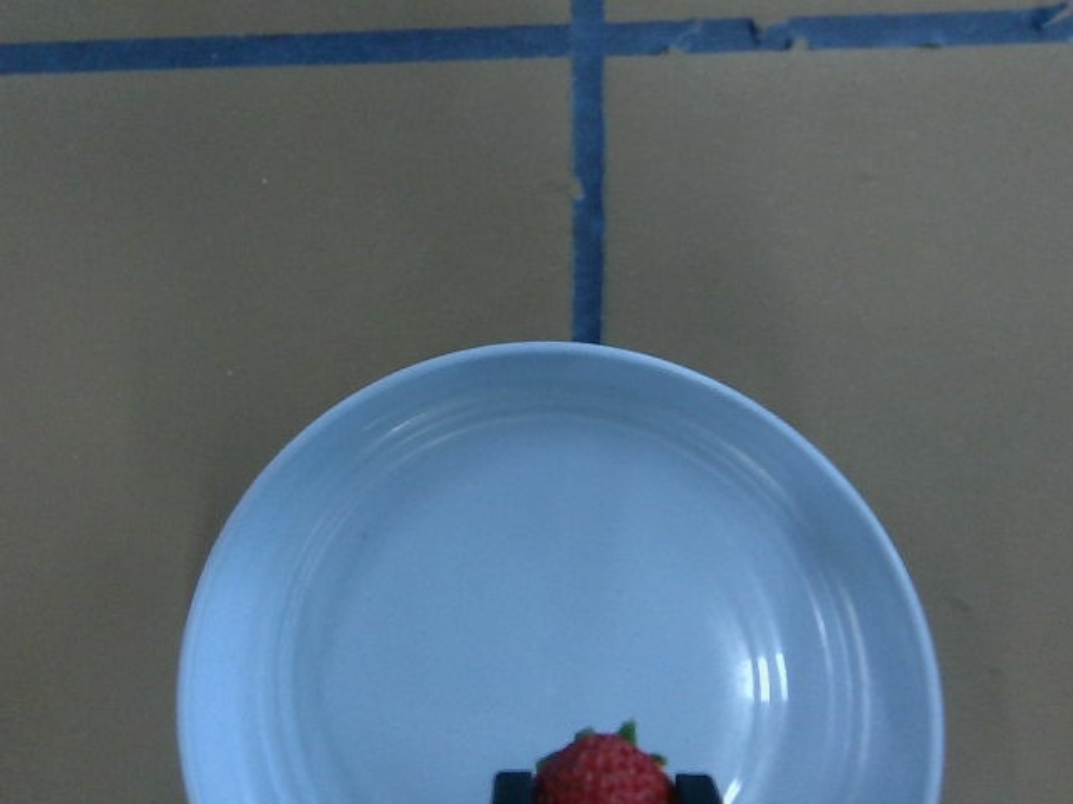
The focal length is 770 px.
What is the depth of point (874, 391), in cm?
22.2
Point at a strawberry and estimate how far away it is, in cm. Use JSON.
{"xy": [601, 769], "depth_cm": 15.2}
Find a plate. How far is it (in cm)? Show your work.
Location: (503, 553)
Edges: (202, 572), (907, 572)
Size in the image = 907 − 202 = 705 px
Real size ≈ 18.6 cm
Distance = focal length × real size / size in the image = 770 × 18.6 / 705 = 20.3 cm
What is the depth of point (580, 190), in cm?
22.8
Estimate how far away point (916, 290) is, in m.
0.221
